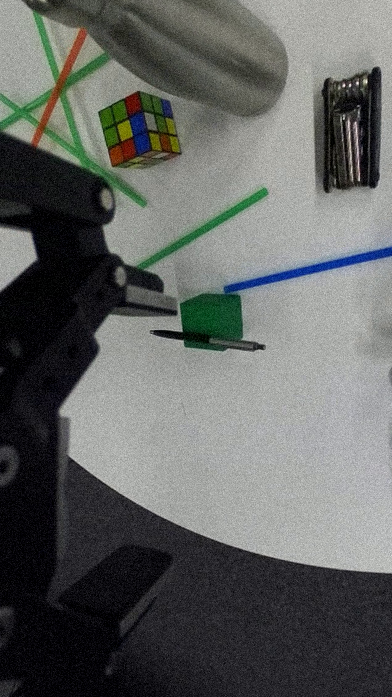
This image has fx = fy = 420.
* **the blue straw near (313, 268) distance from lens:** 0.409 metres.
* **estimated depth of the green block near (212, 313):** 0.436 metres.
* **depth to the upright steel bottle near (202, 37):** 0.261 metres.
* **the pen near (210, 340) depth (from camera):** 0.429 metres.
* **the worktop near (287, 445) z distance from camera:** 0.491 metres.
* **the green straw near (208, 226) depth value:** 0.450 metres.
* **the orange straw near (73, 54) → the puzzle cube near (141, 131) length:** 0.159 metres.
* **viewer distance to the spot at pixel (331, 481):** 0.477 metres.
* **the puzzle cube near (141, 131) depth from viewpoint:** 0.398 metres.
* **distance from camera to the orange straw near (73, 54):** 0.462 metres.
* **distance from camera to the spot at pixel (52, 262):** 0.116 metres.
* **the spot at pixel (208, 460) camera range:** 0.559 metres.
